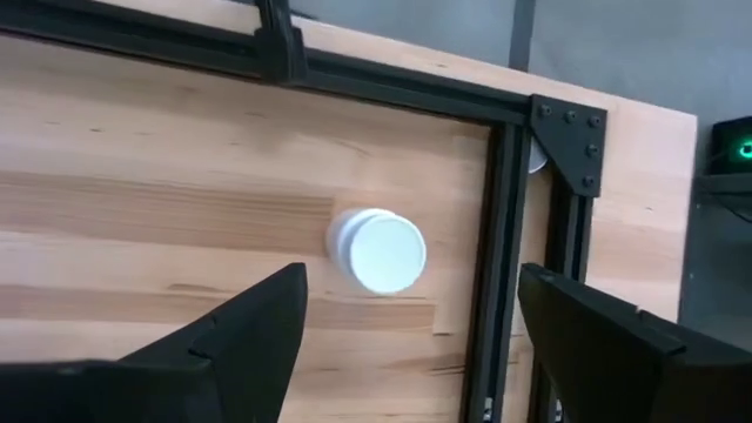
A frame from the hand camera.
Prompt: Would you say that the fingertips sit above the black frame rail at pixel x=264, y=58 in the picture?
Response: No

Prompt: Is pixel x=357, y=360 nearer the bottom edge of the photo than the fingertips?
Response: Yes

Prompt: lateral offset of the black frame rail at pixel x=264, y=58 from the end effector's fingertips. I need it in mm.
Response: Left 74 millimeters

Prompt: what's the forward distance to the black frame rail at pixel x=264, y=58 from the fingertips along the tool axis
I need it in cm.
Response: Approx. 12.3 centimeters

